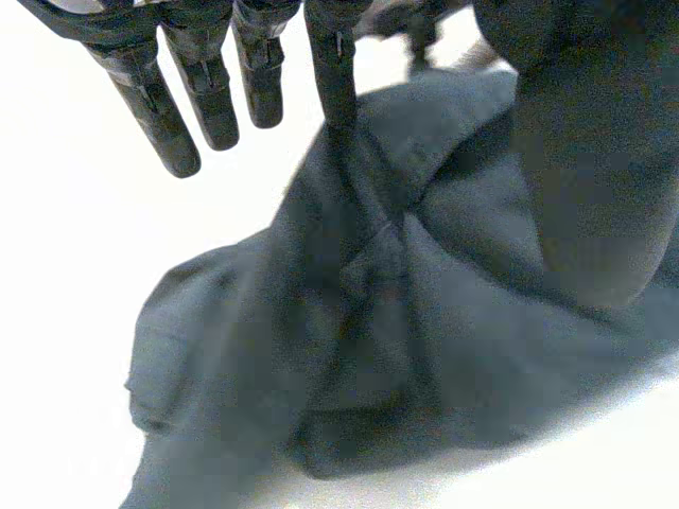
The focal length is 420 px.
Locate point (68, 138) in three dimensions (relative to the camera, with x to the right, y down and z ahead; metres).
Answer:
(-0.402, -0.177, 0.610)

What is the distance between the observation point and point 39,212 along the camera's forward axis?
1.992ft

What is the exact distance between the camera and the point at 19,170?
0.586 metres

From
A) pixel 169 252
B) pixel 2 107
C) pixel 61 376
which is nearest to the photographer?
pixel 61 376

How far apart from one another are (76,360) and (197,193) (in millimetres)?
354

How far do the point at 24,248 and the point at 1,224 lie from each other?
43 mm

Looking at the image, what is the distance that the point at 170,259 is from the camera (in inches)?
28.27

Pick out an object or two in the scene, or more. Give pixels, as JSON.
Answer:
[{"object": "cloth", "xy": [424, 319]}]

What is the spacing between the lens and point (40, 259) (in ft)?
2.027

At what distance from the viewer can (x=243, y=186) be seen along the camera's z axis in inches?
30.11

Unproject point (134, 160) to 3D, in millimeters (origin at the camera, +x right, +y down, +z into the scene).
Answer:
(-330, -156, 661)

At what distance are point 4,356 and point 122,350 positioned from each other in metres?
0.249

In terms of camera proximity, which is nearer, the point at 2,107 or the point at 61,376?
the point at 61,376

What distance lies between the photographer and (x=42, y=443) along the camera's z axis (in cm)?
33.4

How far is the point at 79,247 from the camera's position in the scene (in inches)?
25.25

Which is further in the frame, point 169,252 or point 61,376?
point 169,252

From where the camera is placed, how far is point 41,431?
0.350 metres

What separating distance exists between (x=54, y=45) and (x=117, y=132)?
0.133 m
